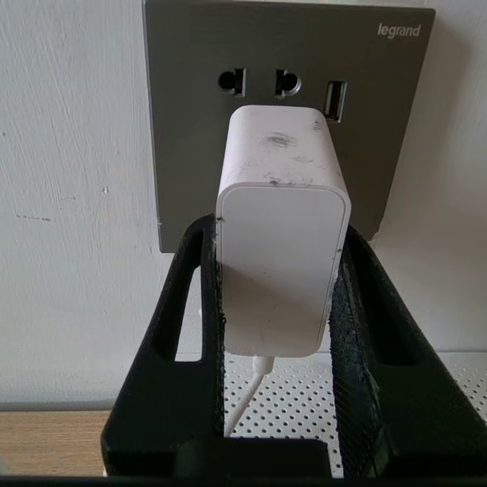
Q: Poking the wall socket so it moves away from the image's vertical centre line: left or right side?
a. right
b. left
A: b.
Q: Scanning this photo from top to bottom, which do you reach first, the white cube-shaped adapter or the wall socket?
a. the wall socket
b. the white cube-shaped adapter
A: a.
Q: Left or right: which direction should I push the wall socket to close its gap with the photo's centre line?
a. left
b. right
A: a.
